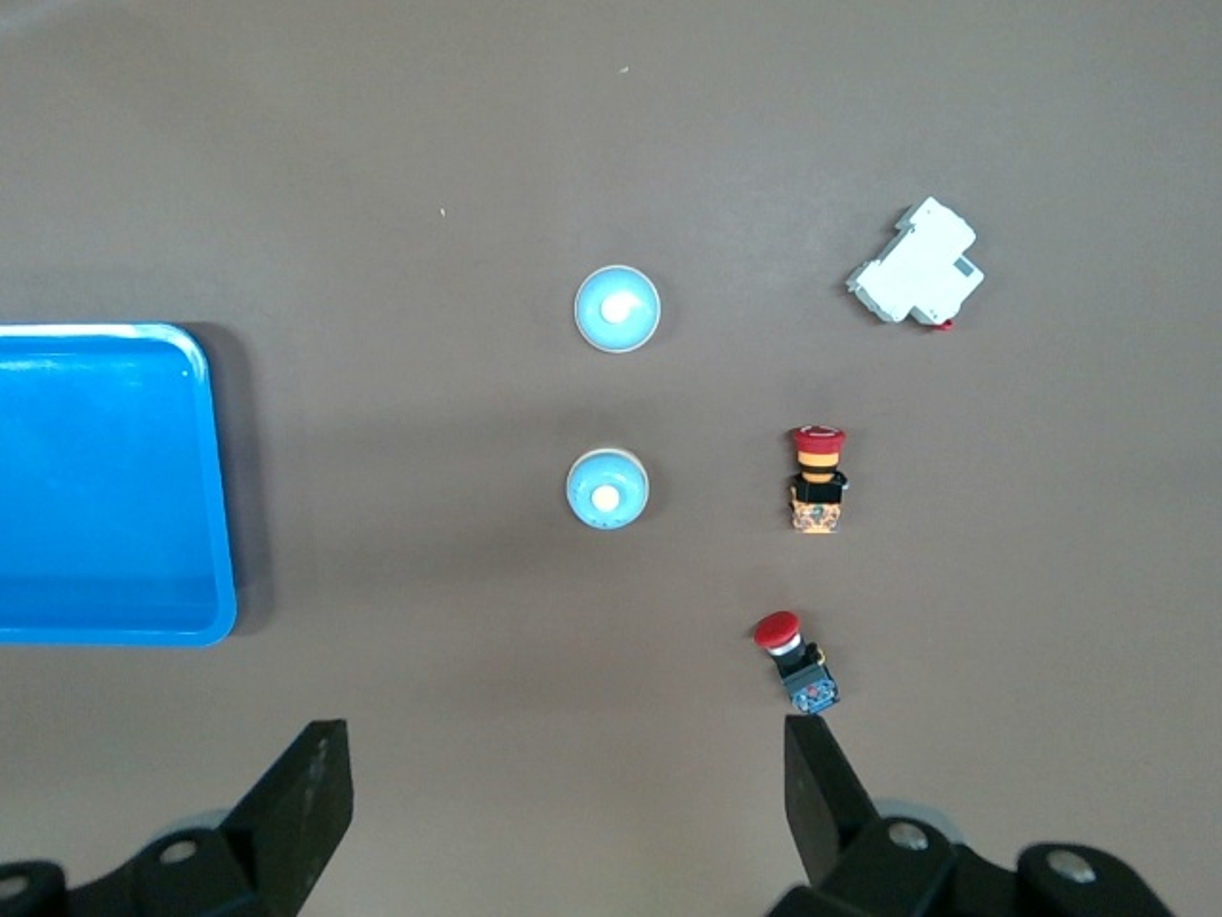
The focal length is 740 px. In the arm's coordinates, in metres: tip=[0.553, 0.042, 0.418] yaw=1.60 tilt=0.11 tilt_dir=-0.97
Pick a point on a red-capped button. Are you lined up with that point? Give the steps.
Red-capped button: at (778, 629)
Where the gripper would land: (647, 442)
Offset right in the image: about 0.102 m
Offset up in the image: about -0.147 m
Image right, in the arm's axes = (cos(yaw), sin(yaw)) = (cos(1.60), sin(1.60)) = (-0.029, 1.000)
Image up, in the arm's axes = (-sin(yaw), cos(yaw)) = (-1.000, -0.029)
Move = offset right * image right + offset up * image up = 0.102 * (-0.029, 1.000) + (-0.147) * (-1.000, -0.029) = (0.144, 0.106) m
Goal = tip + move = (0.553, 0.042) + (0.144, 0.106) = (0.697, 0.148) m
Distance to move = sqrt(0.144^2 + 0.106^2) = 0.179 m
Lined up (within 0.02 m)? 0.179 >= 0.02, so no
